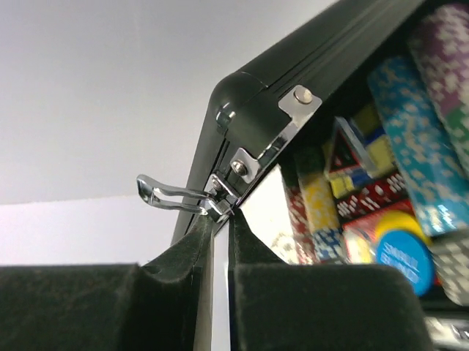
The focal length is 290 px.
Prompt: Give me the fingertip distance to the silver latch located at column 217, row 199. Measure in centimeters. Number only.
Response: 1.3

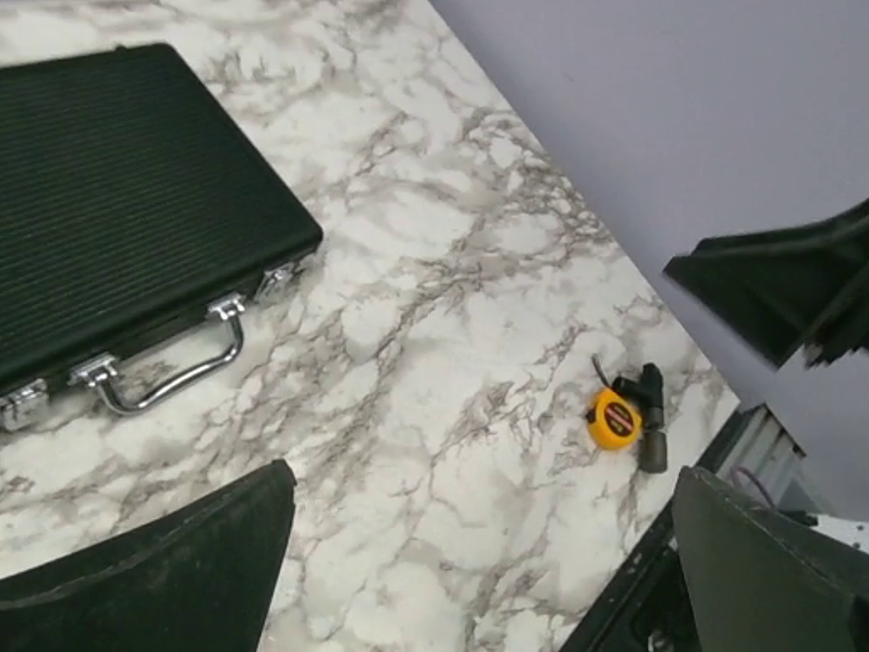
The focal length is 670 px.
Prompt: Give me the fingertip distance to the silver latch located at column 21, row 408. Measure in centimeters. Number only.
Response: 38.7

